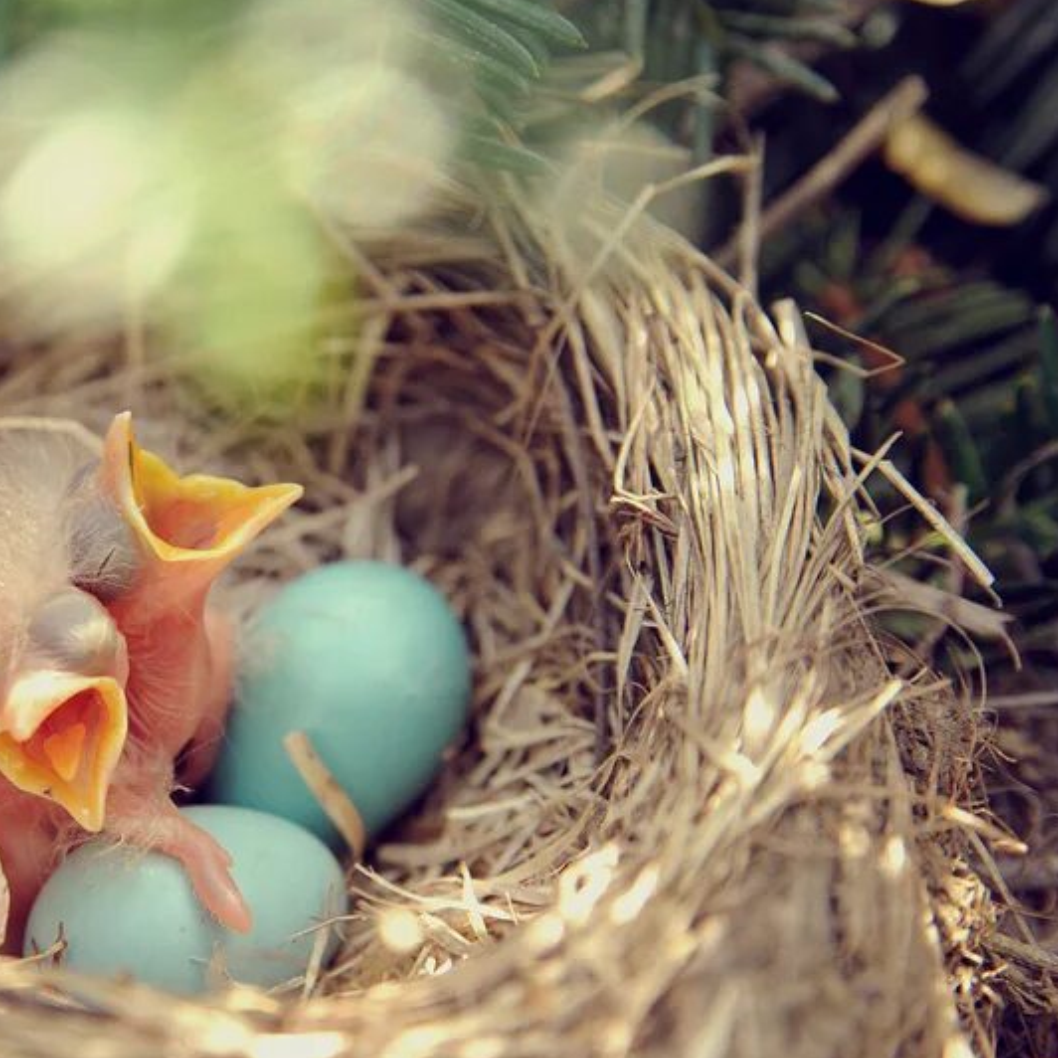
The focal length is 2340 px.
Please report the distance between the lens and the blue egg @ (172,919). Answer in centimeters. 21.3 cm
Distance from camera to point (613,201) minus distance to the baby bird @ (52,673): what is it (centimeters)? 3.4 cm
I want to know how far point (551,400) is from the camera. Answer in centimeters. 24.5 cm
